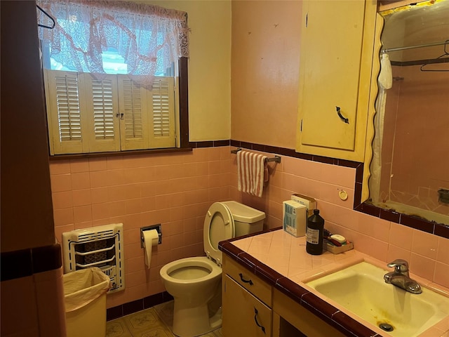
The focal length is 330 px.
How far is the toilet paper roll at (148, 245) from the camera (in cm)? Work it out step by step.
Edge pixels: (146, 230), (149, 268)
Physical size ~ 28.2 cm
Apparent size = sqrt((149 - 146)**2 + (268 - 230)**2) = 38 px
Distance = focal length * physical size / apparent size = 330 * 28.2 / 38 = 244.9 cm
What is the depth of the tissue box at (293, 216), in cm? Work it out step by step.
Edge pixels: (294, 201), (294, 236)
Physical size ~ 21.4 cm
Apparent size = 236 - 201 = 35 px
Distance = focal length * physical size / apparent size = 330 * 21.4 / 35 = 201.8 cm
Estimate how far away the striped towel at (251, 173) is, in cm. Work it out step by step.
Edge pixels: (251, 151), (251, 194)
Physical size ~ 31.2 cm
Apparent size = 194 - 151 = 43 px
Distance = focal length * physical size / apparent size = 330 * 31.2 / 43 = 239.4 cm
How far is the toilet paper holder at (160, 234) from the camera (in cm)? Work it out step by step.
Edge pixels: (158, 223), (158, 244)
Physical size ~ 16.1 cm
Apparent size = 244 - 223 = 21 px
Distance = focal length * physical size / apparent size = 330 * 16.1 / 21 = 253.0 cm
